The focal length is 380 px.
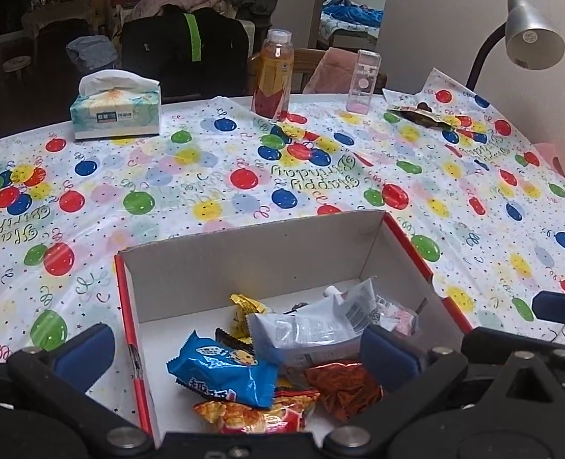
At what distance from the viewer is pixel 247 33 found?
6.575 feet

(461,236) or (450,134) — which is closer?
(461,236)

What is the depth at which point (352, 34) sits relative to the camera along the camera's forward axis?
3.339m

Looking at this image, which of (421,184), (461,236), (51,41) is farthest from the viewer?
(51,41)

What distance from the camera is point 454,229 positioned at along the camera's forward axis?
57.5 centimetres

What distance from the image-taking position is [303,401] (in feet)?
0.923

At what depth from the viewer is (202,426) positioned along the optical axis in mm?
303

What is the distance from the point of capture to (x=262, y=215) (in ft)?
1.727

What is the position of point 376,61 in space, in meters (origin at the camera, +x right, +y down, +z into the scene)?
(0.212, -0.364, 0.756)

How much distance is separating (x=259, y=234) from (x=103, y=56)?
255.8 cm

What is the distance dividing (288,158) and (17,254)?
453 millimetres

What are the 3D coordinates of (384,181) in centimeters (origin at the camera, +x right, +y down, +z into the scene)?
(17.0, -7.9, 60.8)

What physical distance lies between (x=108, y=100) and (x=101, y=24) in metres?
3.290

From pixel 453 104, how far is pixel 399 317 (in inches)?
30.06

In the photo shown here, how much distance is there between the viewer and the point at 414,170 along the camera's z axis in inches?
26.97

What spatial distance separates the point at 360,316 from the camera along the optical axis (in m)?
0.313

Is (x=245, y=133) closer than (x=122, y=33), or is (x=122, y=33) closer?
(x=245, y=133)

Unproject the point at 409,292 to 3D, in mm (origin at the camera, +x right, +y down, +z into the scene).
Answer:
(132, 63, 372)

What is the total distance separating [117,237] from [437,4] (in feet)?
4.072

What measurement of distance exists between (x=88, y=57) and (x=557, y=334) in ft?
9.328

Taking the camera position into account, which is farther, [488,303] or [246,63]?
[246,63]

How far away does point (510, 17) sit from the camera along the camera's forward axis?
23.90 inches

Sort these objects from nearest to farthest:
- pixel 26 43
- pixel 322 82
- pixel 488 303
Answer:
pixel 488 303, pixel 322 82, pixel 26 43
